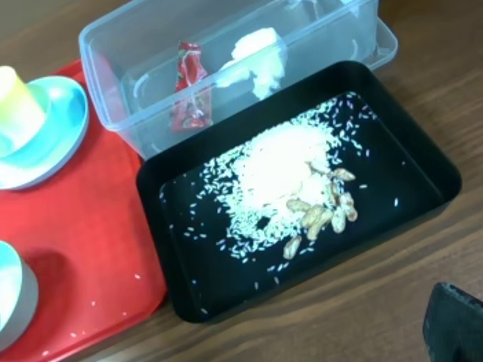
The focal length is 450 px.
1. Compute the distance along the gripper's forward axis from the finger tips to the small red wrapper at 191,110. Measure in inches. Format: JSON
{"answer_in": 14.1}
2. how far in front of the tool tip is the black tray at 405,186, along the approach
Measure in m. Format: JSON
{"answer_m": 0.286}
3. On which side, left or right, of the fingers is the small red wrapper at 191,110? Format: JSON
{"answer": "left"}
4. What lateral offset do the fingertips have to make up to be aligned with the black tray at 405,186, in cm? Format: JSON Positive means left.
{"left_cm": -17.8}
